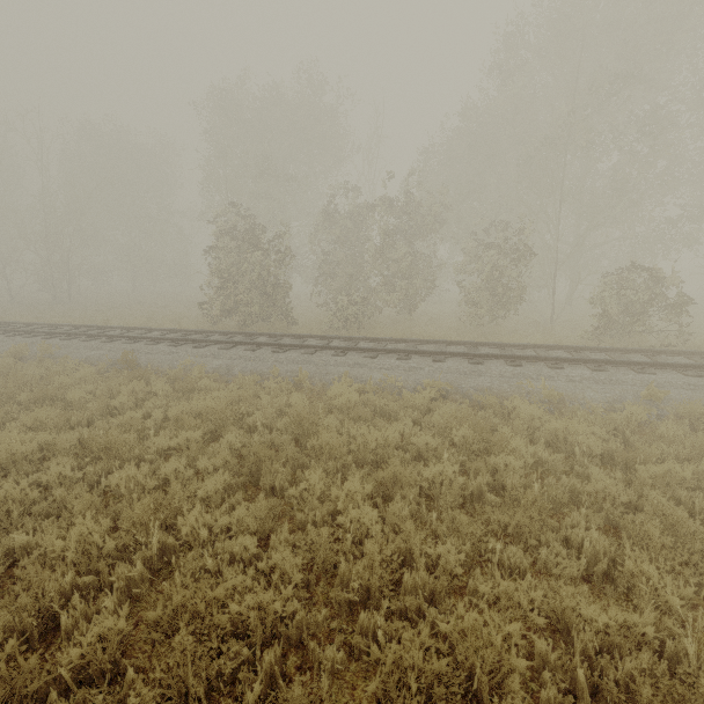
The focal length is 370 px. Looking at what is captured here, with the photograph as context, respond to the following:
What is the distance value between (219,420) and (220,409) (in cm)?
25

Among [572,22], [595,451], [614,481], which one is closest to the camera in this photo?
[614,481]

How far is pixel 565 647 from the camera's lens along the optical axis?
11.4ft

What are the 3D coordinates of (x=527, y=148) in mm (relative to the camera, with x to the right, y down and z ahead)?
(8912, -10356, 18730)

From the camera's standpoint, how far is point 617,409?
802 cm

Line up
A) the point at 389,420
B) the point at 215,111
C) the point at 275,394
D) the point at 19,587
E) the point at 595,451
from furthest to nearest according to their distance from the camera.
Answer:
the point at 215,111
the point at 275,394
the point at 389,420
the point at 595,451
the point at 19,587

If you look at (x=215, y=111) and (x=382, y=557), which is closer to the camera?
(x=382, y=557)

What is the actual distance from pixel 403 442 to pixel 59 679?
16.8 ft

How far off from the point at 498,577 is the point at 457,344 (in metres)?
9.12

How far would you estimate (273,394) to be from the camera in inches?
362

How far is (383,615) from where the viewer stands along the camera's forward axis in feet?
12.4

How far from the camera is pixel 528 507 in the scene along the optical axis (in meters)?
4.65

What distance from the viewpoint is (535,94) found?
18896 mm

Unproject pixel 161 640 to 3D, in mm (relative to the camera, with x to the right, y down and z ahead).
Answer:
(-1667, 2521, 3273)

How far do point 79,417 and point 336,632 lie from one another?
7.16 meters

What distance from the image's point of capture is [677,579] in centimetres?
370

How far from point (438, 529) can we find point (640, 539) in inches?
86.2

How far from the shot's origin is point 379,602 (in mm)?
3852

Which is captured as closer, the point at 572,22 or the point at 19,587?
the point at 19,587

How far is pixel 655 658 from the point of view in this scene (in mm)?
3084

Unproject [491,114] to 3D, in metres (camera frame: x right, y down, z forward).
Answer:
(8.14, -13.92, 21.45)

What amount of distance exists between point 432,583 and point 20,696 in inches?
143

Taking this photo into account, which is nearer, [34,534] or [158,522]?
[158,522]
